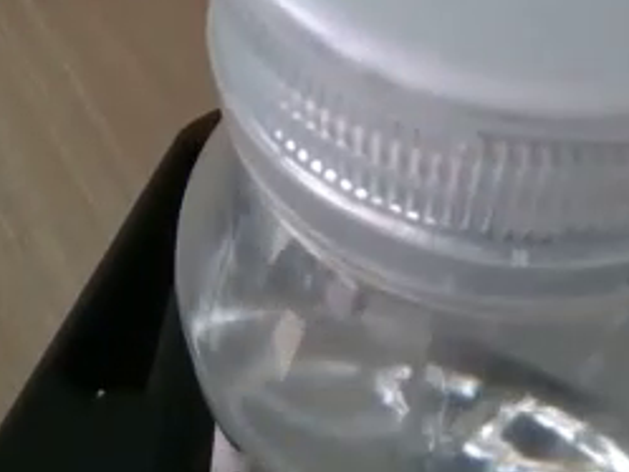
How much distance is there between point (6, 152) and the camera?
36.6 centimetres

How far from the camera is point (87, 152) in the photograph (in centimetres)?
36.8

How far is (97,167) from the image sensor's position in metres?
0.364

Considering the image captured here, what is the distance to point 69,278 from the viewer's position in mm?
337

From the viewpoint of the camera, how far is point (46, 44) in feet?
1.309

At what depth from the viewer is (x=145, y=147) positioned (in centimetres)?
37.0

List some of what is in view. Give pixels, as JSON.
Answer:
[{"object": "bottle", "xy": [514, 104]}]

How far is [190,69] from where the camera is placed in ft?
1.294

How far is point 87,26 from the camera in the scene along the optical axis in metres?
0.406
